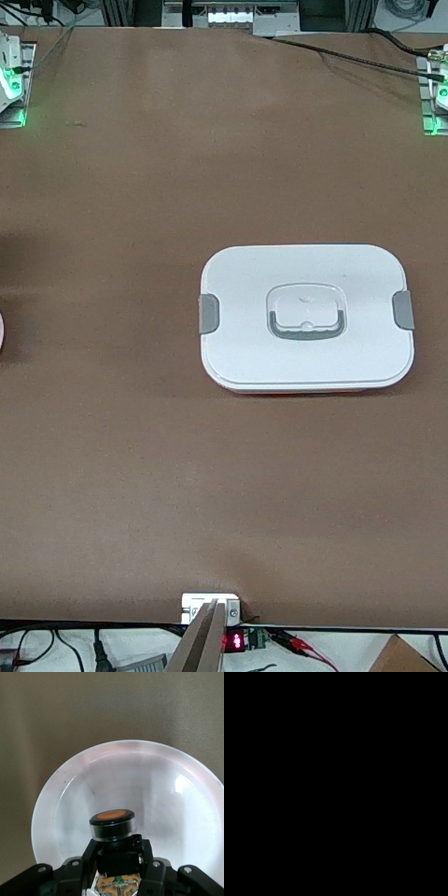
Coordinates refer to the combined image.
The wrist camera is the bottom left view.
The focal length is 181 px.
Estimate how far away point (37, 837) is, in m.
0.166
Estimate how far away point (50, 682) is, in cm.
15.1
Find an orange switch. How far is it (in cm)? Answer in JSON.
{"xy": [113, 827], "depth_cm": 12.7}
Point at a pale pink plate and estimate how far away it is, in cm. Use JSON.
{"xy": [183, 798], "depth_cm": 15.6}
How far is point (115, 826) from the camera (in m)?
0.127
